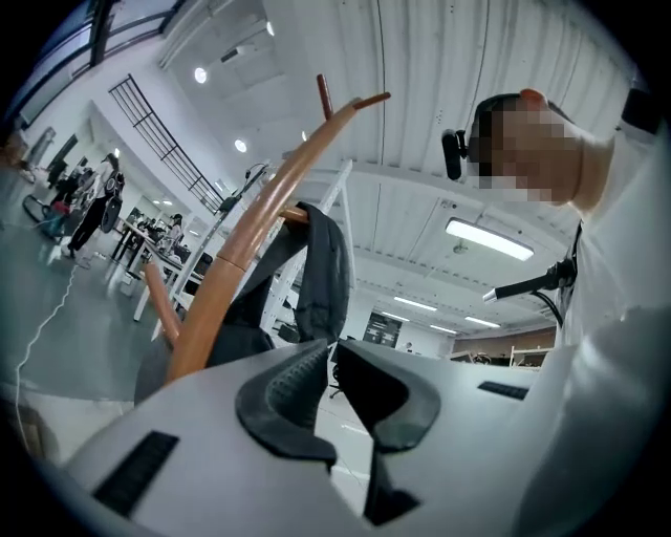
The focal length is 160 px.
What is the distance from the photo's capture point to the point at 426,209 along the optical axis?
1.80 m

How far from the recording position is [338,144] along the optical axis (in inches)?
57.77

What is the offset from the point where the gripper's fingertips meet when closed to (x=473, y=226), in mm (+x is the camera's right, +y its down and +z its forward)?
(1414, -472, 1192)

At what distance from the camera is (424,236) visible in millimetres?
2261

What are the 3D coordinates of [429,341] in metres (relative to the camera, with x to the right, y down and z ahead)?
(3.119, 2.491, 4.522)

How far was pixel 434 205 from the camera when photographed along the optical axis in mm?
1676

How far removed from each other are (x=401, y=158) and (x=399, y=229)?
45.80 inches

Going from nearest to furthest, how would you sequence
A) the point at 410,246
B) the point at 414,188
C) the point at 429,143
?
the point at 429,143 < the point at 414,188 < the point at 410,246

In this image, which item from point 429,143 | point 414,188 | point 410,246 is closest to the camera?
point 429,143

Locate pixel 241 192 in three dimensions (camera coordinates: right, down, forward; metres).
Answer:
(-0.520, -0.412, 0.758)

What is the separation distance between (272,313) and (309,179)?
68.6cm

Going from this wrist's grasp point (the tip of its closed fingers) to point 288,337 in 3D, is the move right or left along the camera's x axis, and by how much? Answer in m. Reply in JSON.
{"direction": "left", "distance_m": 0.289}

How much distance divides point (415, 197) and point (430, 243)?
3.132ft

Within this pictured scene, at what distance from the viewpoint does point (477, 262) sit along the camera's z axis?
214.8cm

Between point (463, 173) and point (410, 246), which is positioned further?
point (410, 246)

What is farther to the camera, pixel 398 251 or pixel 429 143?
pixel 398 251

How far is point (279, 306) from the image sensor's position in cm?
49.8

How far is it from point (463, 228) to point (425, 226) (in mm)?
717

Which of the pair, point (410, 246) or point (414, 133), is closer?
point (414, 133)

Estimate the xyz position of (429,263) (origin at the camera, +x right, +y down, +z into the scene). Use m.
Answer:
(1.852, -0.055, 2.853)

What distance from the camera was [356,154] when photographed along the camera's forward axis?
1.52m

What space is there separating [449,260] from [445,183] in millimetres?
1647

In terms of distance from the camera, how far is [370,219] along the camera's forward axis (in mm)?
2426

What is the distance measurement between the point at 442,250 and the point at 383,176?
5.474ft

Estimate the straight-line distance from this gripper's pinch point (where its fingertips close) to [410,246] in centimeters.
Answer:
289.5

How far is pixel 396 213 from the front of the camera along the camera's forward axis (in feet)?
6.84
